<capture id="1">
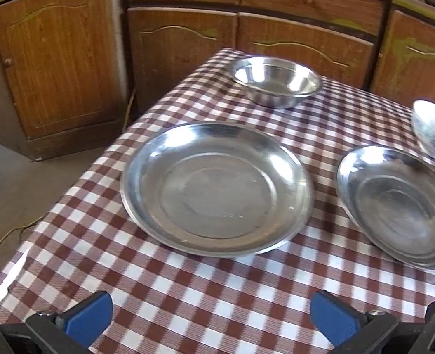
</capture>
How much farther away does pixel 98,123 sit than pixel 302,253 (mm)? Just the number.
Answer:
800
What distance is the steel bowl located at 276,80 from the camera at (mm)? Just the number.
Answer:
567
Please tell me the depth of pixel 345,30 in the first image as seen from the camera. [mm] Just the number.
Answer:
689
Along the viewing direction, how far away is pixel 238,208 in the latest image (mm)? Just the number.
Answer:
348
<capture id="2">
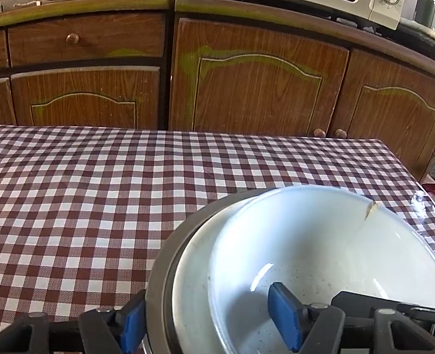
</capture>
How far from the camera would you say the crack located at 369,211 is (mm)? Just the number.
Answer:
160
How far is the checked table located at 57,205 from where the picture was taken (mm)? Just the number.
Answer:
376
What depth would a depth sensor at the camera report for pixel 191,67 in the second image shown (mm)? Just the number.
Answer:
618
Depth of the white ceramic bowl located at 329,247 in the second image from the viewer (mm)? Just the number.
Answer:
166
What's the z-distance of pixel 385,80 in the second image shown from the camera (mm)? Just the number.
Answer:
634
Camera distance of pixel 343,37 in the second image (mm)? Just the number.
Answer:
575
